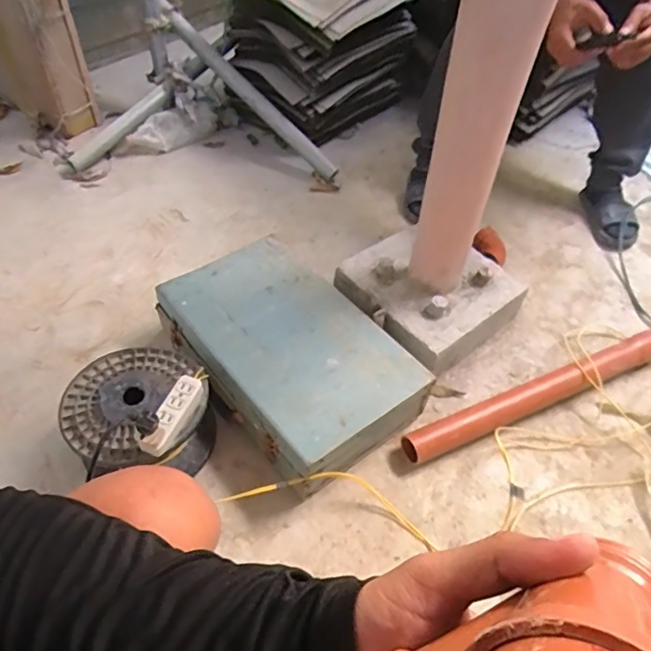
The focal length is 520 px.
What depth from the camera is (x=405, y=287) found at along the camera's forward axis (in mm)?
1102

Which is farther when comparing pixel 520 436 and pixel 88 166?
pixel 88 166

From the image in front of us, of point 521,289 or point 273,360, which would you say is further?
point 521,289

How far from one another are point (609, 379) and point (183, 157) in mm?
1266

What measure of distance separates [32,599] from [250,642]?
126 mm

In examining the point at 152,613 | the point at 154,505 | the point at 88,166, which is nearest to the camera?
the point at 152,613

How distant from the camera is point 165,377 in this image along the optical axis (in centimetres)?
87.6

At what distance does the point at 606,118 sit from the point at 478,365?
0.73 meters

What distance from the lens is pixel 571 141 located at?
5.630 feet

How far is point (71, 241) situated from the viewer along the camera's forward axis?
1.25 meters

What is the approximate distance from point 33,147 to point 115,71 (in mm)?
521

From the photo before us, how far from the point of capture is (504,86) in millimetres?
779

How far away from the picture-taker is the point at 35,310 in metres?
1.10

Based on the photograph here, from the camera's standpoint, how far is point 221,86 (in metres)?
1.57

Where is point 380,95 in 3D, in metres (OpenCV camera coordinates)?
(0.170, -0.722, 1.694)

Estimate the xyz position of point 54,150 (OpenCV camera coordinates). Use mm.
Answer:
(-802, -516, 1506)

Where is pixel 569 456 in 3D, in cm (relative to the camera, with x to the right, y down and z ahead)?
(45.3, 24.6, 98.4)

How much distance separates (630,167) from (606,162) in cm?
5.8

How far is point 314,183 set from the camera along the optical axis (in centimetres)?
148.5

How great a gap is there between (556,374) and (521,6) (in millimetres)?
644

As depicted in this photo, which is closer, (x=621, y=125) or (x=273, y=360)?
(x=273, y=360)

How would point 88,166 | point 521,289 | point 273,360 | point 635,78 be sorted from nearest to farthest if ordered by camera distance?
point 273,360
point 521,289
point 635,78
point 88,166

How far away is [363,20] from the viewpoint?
1389 mm
